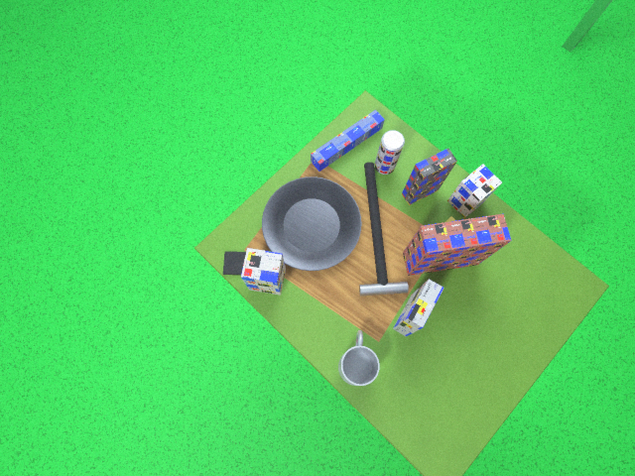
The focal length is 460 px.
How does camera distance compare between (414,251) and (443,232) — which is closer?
(443,232)

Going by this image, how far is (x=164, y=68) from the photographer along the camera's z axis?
7.816 ft

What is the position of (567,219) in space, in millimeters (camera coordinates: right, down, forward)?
(1163, -86, 2155)

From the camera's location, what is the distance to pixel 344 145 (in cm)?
115.0

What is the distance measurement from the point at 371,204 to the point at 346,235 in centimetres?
9.7

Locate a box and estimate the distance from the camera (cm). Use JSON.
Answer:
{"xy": [346, 140], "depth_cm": 115.5}

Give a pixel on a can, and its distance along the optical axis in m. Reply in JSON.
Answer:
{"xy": [389, 152], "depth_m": 1.060}

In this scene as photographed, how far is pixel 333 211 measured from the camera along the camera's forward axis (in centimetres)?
113.9

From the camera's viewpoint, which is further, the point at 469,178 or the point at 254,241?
the point at 254,241

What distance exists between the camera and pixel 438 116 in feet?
7.595

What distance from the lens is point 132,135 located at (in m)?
2.264

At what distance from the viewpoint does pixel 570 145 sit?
2274 millimetres

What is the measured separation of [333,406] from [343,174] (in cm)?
111.7

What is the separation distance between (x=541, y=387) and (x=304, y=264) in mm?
1399

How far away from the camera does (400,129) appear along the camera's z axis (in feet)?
3.990

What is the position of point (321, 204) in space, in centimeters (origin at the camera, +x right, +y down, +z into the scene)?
(1.1, -8.2, 114.5)

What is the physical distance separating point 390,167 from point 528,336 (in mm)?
507

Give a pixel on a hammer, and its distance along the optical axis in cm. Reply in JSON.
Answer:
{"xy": [378, 243], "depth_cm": 109.4}

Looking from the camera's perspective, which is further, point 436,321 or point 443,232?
point 436,321

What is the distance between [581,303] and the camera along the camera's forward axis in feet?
3.547
